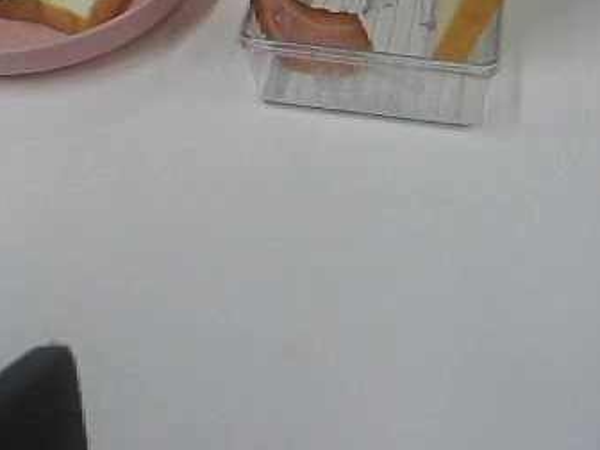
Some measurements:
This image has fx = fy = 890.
Which one is less deep in the scene, point (491,379) or point (549,179)? Format: JSON
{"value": "point (491,379)"}
Point (549,179) is how far from point (520,154)? Measure in cm. A rough figure will do. Format: JSON
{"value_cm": 2}
What's the camera depth reading for point (316,256)? Measure in cm. A rough figure will do. Format: JSON
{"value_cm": 42}
